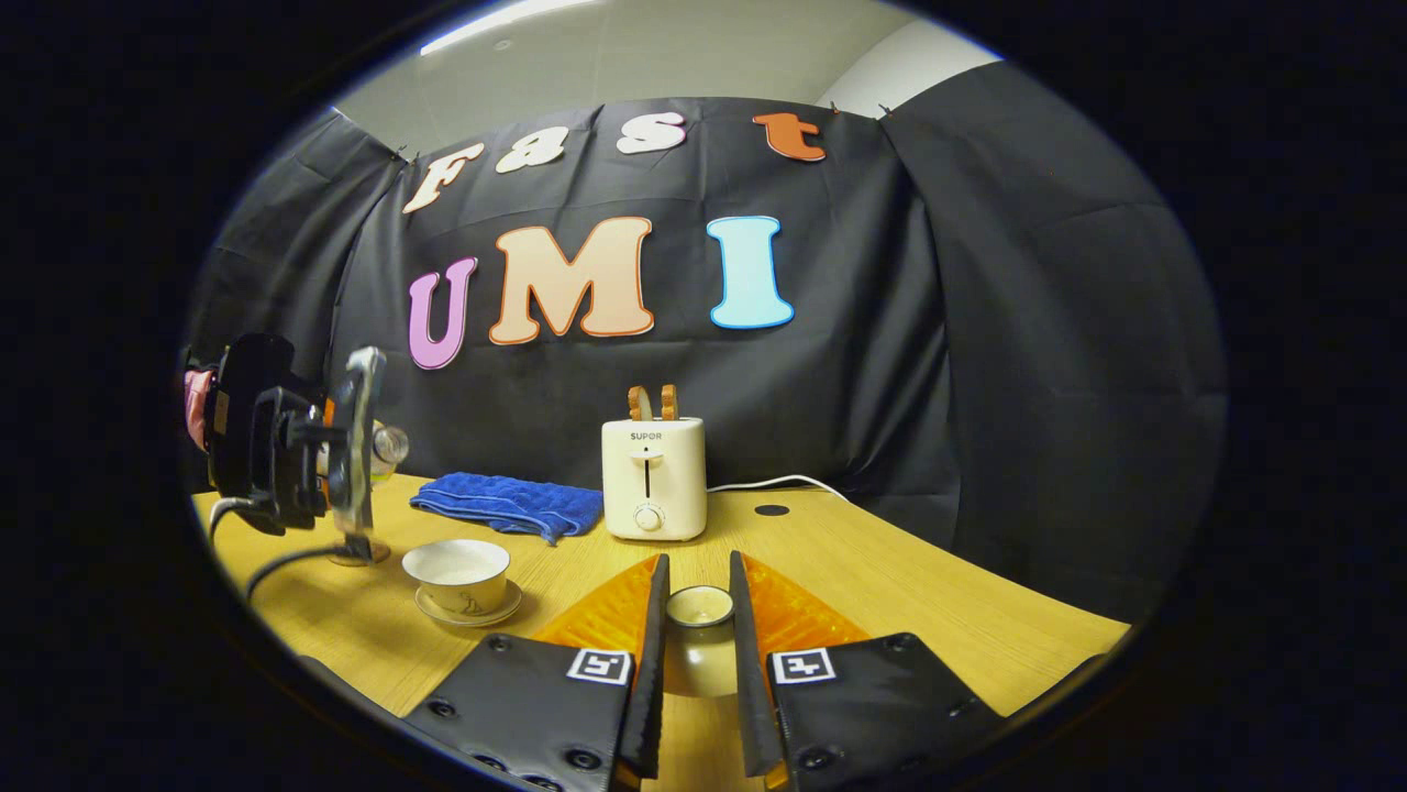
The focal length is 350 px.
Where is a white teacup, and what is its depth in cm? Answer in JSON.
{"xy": [456, 568], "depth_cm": 21.4}
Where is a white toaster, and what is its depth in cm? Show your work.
Position in the image: (652, 447)
Edge pixels: (603, 470), (705, 467)
Apparent size = sqrt((705 - 603)^2 + (470 - 467)^2) = 102 px
Real size ≈ 13.4 cm
Distance from the camera = focal length * real size / apparent size = 350 * 13.4 / 102 = 46.0 cm
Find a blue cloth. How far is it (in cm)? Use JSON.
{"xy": [524, 507], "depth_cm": 47.8}
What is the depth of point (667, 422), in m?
0.438
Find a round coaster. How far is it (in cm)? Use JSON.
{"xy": [500, 614], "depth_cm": 19.9}
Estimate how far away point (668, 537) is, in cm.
42.8
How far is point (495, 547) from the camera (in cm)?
24.7
